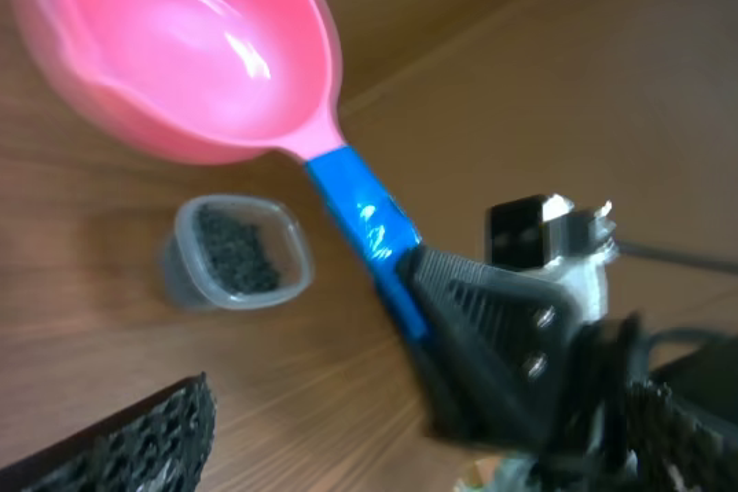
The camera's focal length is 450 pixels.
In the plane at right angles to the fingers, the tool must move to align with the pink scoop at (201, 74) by 70 mm left and 59 mm up.
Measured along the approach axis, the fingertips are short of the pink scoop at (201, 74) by 76 mm.
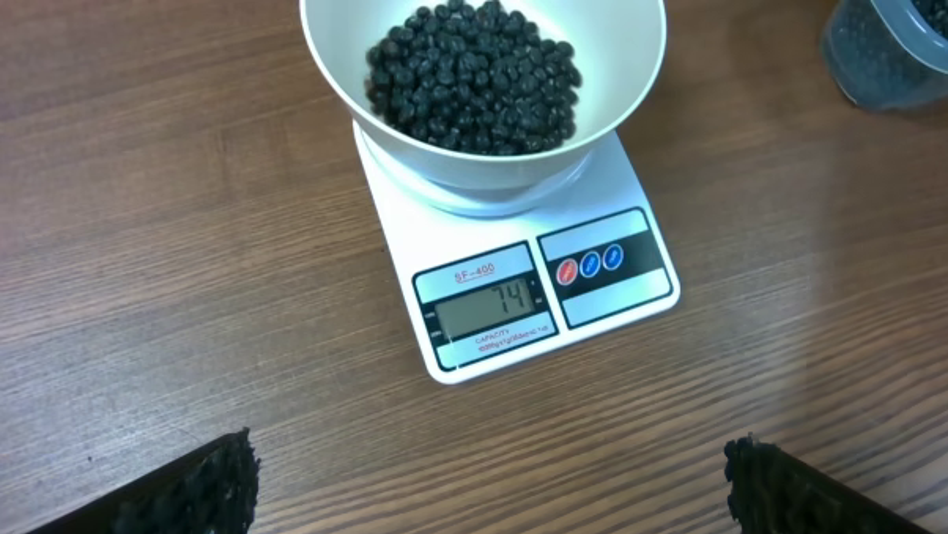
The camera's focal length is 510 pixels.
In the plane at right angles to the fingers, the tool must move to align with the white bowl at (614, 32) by 60 mm right and 74 mm up.
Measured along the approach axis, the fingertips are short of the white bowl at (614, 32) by 240 mm.
